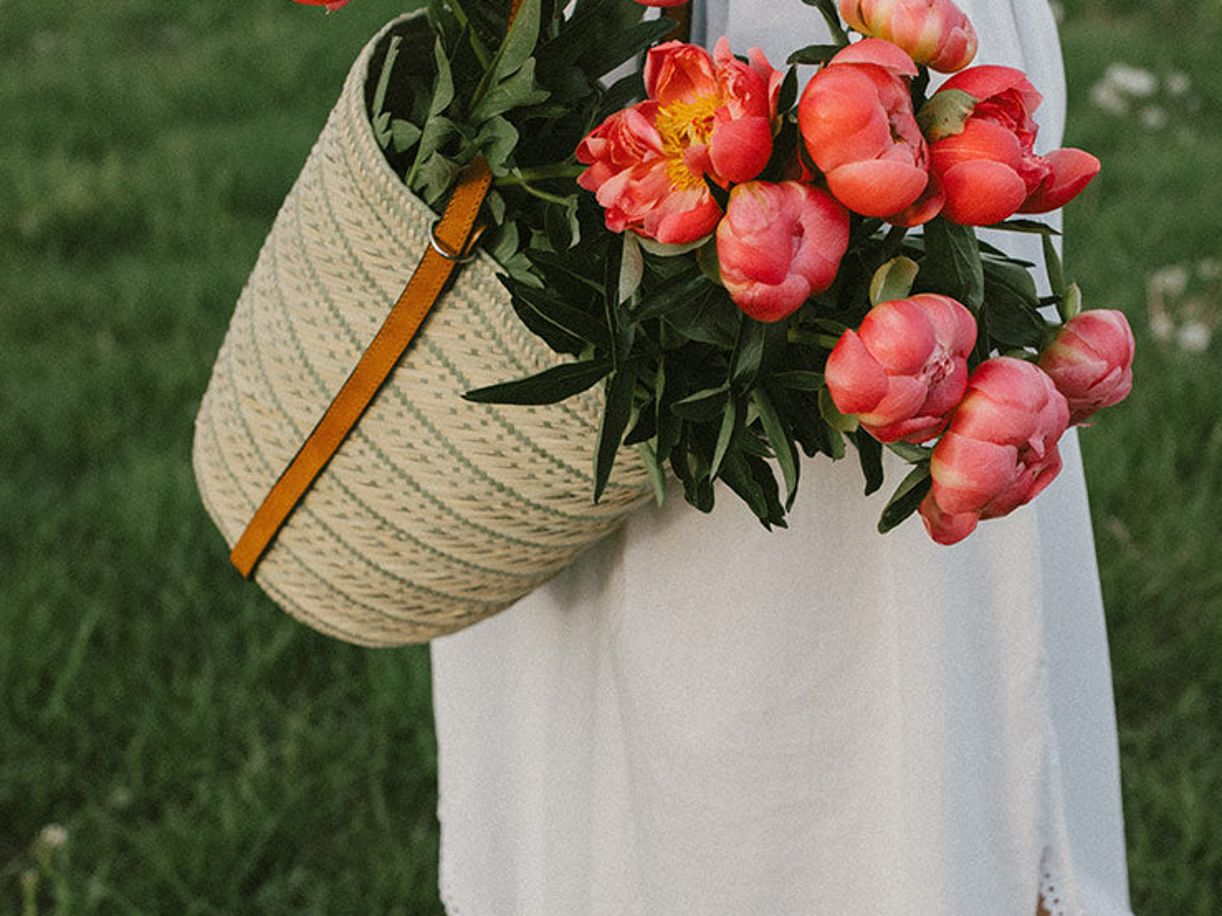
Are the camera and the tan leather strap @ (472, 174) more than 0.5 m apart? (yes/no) Yes
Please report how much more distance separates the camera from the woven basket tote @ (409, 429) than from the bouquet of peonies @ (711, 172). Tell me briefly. by 0.174 m
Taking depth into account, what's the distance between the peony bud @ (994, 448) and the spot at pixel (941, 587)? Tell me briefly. Around 0.236 m.
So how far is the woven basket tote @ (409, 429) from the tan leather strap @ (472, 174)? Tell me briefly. Somewhere around 0.147 m.
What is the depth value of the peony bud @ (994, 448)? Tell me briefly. Roughly 0.957 m.
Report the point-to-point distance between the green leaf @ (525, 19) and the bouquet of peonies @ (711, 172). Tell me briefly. 0.126 m
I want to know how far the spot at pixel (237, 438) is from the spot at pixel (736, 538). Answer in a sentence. My estimate is 0.259 m.
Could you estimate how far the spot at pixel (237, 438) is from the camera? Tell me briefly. Approximately 1.218 m.
